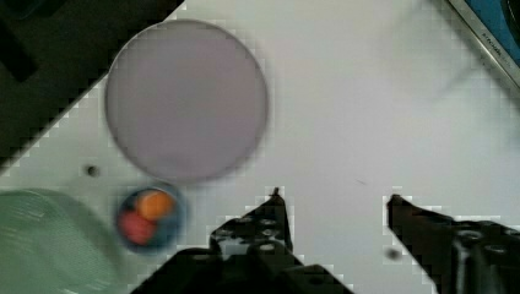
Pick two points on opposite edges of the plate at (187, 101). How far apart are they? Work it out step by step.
Physical size ≈ 23.2 cm
Opposite edges: (187, 20), (187, 183)
Apparent size = 183 − 20 = 163 px
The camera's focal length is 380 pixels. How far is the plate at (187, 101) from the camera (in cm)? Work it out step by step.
Distance from the camera = focal length × physical size / apparent size = 380 × 23.2 / 163 = 54.1 cm
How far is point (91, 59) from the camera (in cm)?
126.8
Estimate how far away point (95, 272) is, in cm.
52.6
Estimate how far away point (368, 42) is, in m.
0.562
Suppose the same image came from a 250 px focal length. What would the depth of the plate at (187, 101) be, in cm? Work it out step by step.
Distance from the camera = focal length × physical size / apparent size = 250 × 23.2 / 163 = 35.6 cm
